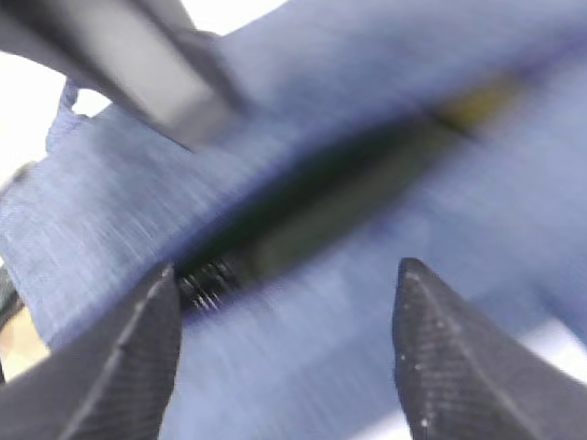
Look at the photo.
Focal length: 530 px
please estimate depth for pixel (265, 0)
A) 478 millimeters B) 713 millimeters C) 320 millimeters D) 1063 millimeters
A
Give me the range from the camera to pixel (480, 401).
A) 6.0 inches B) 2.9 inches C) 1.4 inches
B
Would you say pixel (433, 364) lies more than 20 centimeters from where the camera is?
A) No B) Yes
A
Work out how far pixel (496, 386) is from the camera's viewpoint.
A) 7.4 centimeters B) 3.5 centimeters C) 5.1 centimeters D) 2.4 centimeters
A
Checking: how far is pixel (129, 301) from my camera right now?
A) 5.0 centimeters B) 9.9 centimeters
B
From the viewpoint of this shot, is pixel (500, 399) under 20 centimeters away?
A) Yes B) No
A
